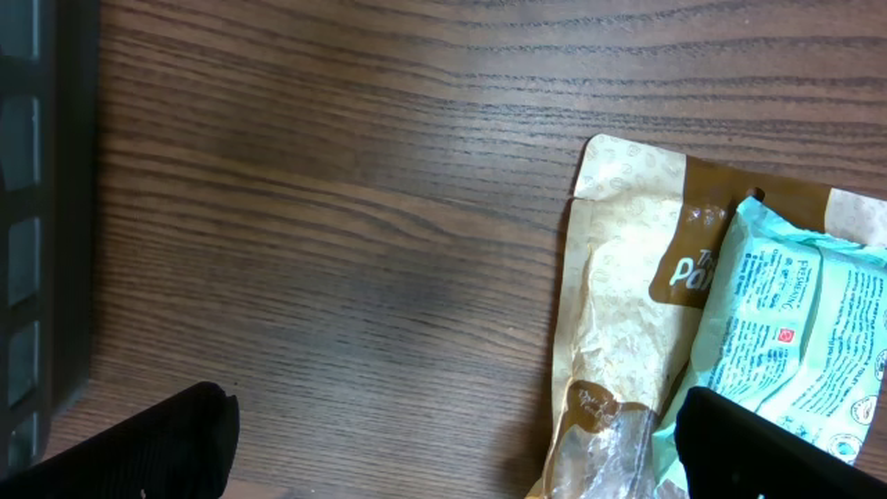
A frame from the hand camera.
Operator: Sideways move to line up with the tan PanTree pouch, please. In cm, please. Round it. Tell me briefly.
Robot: 9 centimetres to the right, approximately.
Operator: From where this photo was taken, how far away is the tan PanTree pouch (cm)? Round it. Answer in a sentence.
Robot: I'd estimate 19 centimetres.
